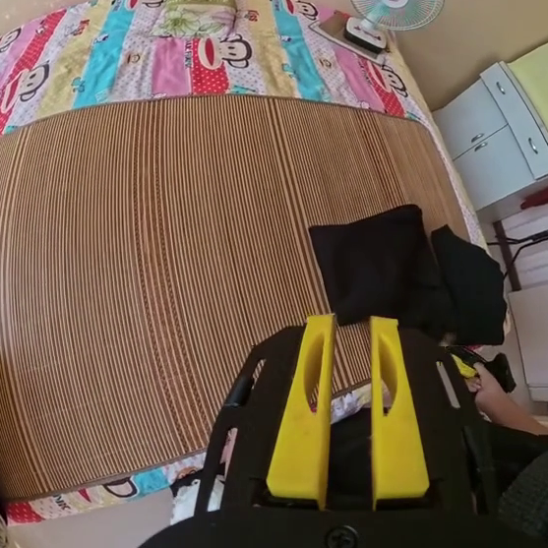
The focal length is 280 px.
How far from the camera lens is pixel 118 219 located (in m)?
0.502

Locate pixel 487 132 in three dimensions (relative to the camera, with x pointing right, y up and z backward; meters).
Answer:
(1.253, 0.990, -1.298)

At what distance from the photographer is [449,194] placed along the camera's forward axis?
76.1 centimetres

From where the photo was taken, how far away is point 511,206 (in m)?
1.381

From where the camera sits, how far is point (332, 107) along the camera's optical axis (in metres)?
0.727

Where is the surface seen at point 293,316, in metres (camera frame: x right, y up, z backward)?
(0.036, -0.079, -0.521)

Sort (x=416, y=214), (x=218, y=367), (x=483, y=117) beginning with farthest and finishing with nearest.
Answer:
1. (x=483, y=117)
2. (x=416, y=214)
3. (x=218, y=367)

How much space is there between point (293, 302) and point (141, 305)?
27.9cm

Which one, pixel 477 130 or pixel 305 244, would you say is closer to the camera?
pixel 305 244

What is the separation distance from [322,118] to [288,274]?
18.22 inches

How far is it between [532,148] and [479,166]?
39.1 centimetres

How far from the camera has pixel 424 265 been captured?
606mm

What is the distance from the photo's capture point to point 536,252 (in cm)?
138.5

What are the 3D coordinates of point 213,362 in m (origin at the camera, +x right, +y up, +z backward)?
(-0.108, -0.146, -0.461)

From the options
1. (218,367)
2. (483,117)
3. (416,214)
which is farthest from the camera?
(483,117)

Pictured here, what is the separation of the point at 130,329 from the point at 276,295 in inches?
10.67

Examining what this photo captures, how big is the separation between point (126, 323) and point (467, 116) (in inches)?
83.51

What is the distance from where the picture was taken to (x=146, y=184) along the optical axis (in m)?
0.535

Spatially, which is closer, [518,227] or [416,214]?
[416,214]

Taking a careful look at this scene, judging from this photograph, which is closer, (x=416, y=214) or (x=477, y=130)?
(x=416, y=214)

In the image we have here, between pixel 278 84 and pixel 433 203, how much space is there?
22.40 inches

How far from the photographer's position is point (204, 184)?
563 millimetres

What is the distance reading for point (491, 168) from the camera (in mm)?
1320
